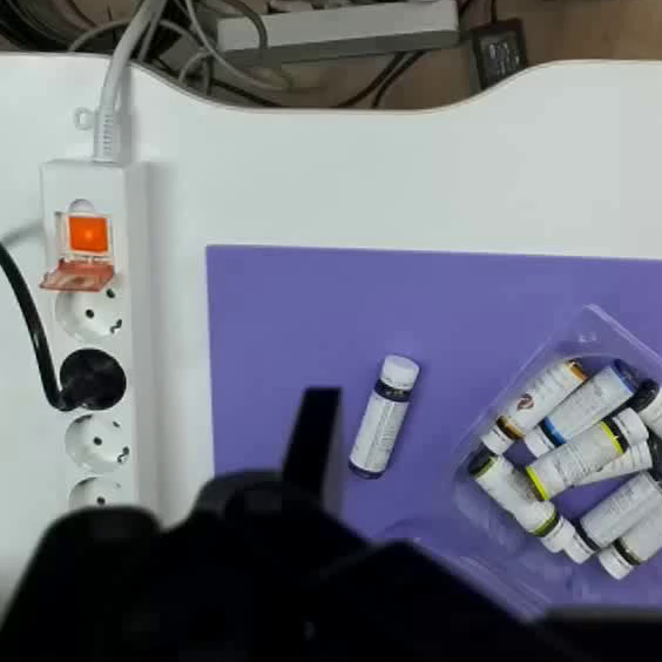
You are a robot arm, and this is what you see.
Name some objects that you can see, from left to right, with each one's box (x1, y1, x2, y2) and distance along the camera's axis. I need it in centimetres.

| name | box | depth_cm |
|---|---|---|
| white power strip | [40, 160, 158, 511] | 49.2 |
| black power plug | [59, 349, 127, 411] | 50.1 |
| small white bottle | [350, 354, 419, 479] | 52.9 |
| small white bottle | [467, 450, 575, 553] | 53.9 |
| black power adapter | [470, 19, 529, 92] | 138.4 |
| small white bottle | [481, 359, 587, 454] | 52.1 |
| small white bottle | [523, 360, 636, 458] | 52.0 |
| small white bottle | [526, 408, 649, 500] | 51.6 |

